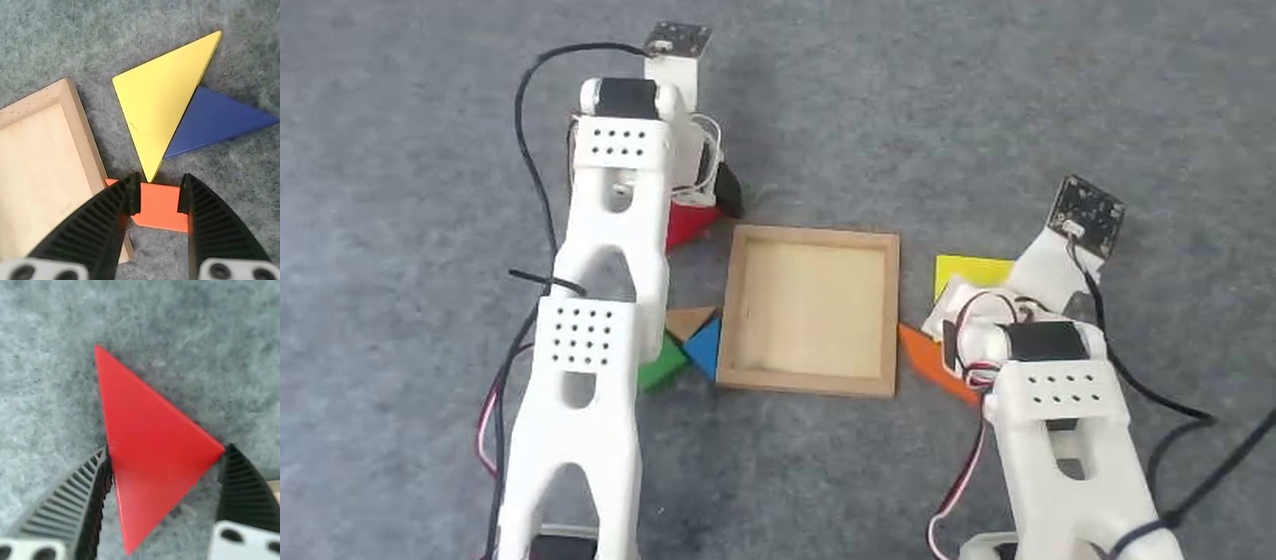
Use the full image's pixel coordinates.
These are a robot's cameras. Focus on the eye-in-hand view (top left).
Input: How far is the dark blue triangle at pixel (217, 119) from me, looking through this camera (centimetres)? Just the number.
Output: 14.6
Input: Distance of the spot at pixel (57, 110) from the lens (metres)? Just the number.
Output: 0.182
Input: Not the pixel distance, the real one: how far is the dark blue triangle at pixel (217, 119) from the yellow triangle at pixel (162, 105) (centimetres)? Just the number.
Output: 3.3
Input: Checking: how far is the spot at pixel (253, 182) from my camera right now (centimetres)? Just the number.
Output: 14.9
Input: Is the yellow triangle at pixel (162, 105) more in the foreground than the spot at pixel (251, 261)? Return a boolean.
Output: False
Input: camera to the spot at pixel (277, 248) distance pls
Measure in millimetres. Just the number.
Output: 147
